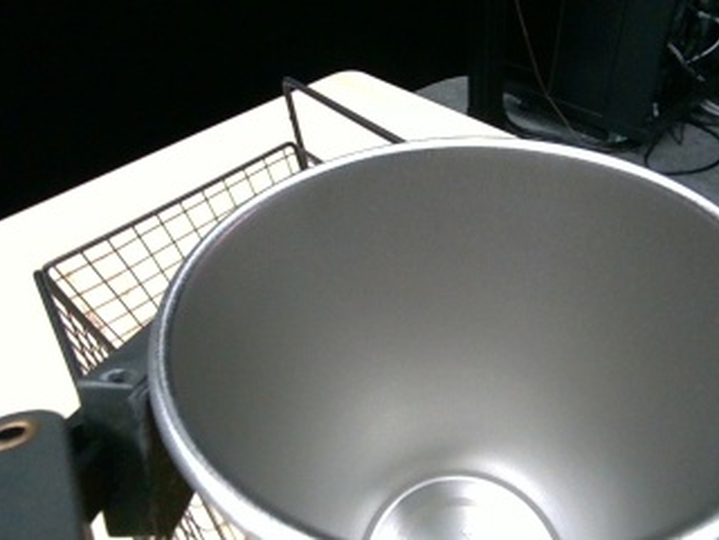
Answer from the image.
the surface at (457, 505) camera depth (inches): 4.3
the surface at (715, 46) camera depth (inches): 54.2
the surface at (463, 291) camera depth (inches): 3.7
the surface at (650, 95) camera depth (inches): 50.6
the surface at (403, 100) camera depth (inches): 18.6
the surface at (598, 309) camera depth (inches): 3.2
